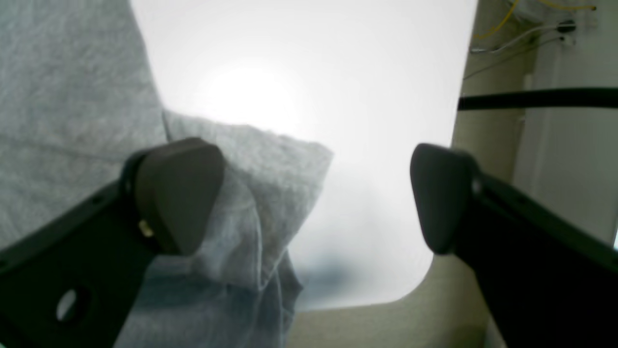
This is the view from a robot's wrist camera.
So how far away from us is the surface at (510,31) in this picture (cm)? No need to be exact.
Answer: It's about 117 centimeters away.
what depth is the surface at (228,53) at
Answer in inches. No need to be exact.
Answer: The camera is 7 inches from the surface at (228,53).
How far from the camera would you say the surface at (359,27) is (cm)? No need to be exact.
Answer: Looks like 21 centimeters.
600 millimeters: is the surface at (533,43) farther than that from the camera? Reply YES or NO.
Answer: YES
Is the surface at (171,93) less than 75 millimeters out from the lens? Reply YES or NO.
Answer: NO
